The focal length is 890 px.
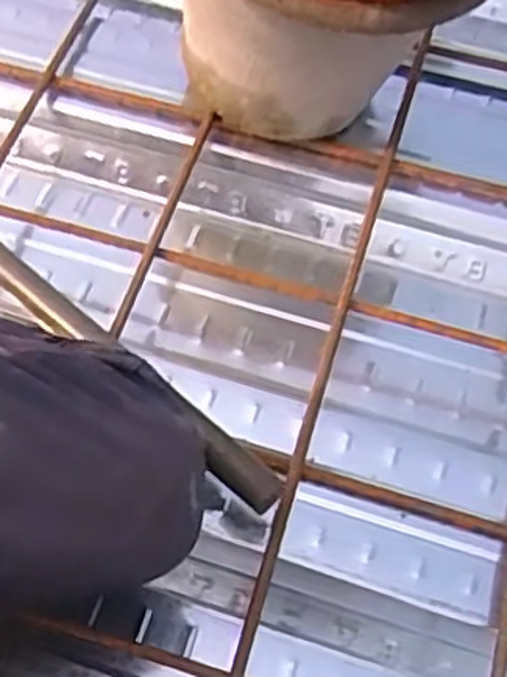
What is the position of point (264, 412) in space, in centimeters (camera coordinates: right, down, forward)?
(0.7, 5.3, 62.3)

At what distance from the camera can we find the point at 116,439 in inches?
17.71

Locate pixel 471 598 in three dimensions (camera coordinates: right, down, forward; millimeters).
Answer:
(137, 164, 562)

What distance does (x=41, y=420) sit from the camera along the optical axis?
0.433 meters

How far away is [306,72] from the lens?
2.189 ft

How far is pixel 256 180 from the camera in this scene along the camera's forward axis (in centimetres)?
76.1

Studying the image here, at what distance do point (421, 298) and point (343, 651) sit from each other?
311mm

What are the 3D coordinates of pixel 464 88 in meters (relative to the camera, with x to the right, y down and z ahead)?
(0.196, -0.234, 0.888)

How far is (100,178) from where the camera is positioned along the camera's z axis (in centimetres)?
79.0

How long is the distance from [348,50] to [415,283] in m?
0.207

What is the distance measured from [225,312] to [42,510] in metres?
0.330

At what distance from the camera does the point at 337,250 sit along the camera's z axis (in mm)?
768

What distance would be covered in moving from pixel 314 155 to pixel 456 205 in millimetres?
122

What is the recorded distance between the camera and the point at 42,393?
17.40 inches

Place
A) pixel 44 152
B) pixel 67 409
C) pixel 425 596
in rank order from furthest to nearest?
pixel 44 152
pixel 425 596
pixel 67 409

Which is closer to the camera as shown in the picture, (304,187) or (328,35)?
(328,35)

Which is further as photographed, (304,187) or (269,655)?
(304,187)

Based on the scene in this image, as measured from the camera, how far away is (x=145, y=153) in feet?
2.538

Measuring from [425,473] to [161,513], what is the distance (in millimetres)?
219

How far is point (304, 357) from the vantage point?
71.2 centimetres

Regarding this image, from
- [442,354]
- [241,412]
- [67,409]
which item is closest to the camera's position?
[67,409]

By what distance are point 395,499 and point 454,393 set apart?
5.99 inches

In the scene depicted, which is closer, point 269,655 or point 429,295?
point 269,655
